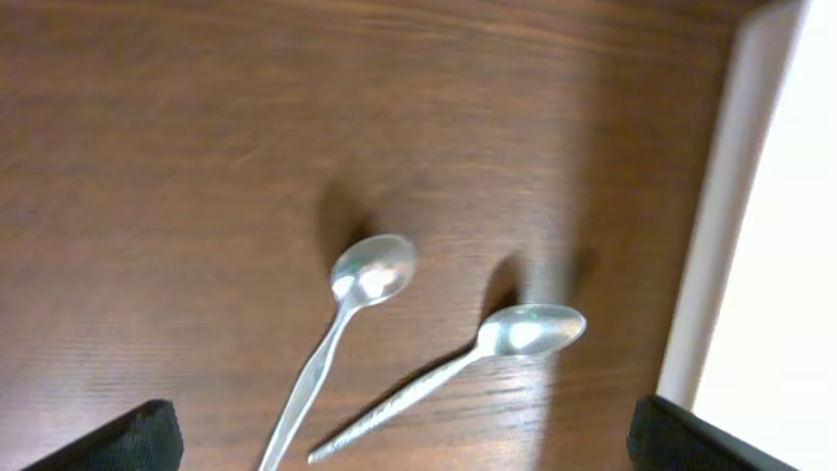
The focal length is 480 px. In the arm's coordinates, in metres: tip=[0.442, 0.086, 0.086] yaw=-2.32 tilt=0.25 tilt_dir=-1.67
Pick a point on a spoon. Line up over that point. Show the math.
Spoon: at (372, 271)
Spot straight below the gripper: (360, 282)
Gap right in the image ~ 0.004 m
Gap up in the image ~ 0.004 m
Image right, in the arm's axes = (cos(yaw), sin(yaw)) = (cos(-2.32), sin(-2.32)) = (-0.681, -0.732)
Image up, in the arm's axes = (-sin(yaw), cos(yaw)) = (0.732, -0.681)
Move = gap right * image right + gap up * image up = 0.004 * (-0.681, -0.732) + 0.004 * (0.732, -0.681) = (0.000, -0.006) m
Target = tip + move = (0.442, 0.086) + (0.000, -0.006) = (0.442, 0.080) m
Distance to move = sqrt(0.000**2 + (-0.006)**2) = 0.006 m
Lined up to begin with (within 0.02 m)? 0.006 < 0.02, so yes
